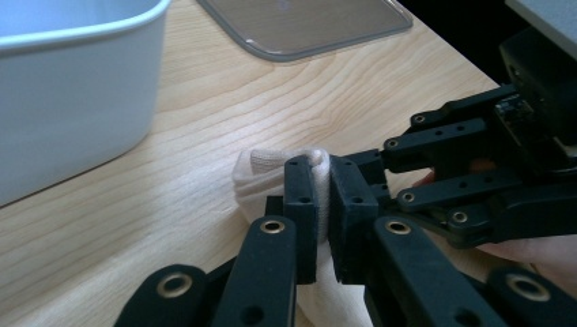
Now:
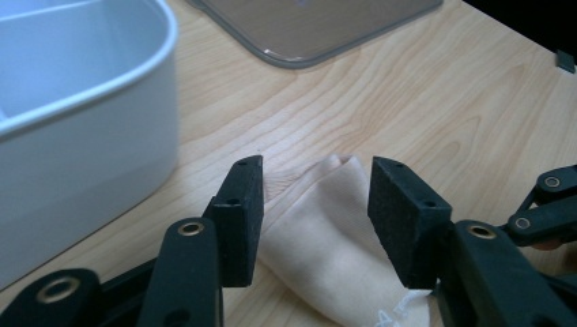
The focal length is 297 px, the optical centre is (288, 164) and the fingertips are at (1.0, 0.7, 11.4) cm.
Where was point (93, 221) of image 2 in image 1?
[59, 170]
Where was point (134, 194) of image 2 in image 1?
[104, 150]
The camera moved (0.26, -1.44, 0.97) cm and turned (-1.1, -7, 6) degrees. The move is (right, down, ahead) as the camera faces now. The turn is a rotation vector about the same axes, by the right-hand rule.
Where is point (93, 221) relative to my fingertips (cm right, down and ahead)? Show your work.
In image 1: (59, 170)
Lens distortion: small
Without the rotation = (59, 170) rotated by (1.1, 7, -6) degrees = (114, 184)
Shift in y = 184 − 221 = -37 px
Pixels from centre = 184 − 164 = 20 px
Depth = (focal length × move down − pixels from centre × move ahead) / shift = (297 × (-1.44) − 20 × 0.97) / (-37) = (-427.68 − 19.4) / (-37) = -447.08 / (-37) = 12.1 cm
Right of the camera ≈ -8.1 cm
Down from the camera ≈ 2.4 cm
Offset = (right, down, depth) − fingertips = (-8.1, 2.4, 12.1) − (1.0, 0.7, 11.4) = (-9.1, 1.7, 0.7) cm
If I closed now, would that point be between the fingertips? no
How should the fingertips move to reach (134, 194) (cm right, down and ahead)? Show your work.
In image 1: (104, 150)
Lens distortion: small
Without the rotation = (104, 150) rotated by (1.1, 7, -6) degrees = (150, 162)
Shift in y = 162 − 194 = -32 px
Pixels from centre = 162 − 164 = -2 px
Depth = (focal length × move down − pixels from centre × move ahead) / shift = (297 × (-1.44) − (-2) × 0.97) / (-32) = (-427.68 − (-1.94)) / (-32) = -425.74 / (-32) = 13.3 cm
Right of the camera = (x − centre x) × depth / focal length = (134 − 288) × 13.3 / 297 = -6.9 cm
Down from the camera = (y − centre y) × depth / focal length = (194 − 164) × 13.3 / 297 = 1.3 cm
Offset = (right, down, depth) − fingertips = (-6.9, 1.3, 13.3) − (1.0, 0.7, 11.4) = (-7.9, 0.6, 1.9) cm
If I closed now, would that point be between the fingertips? no
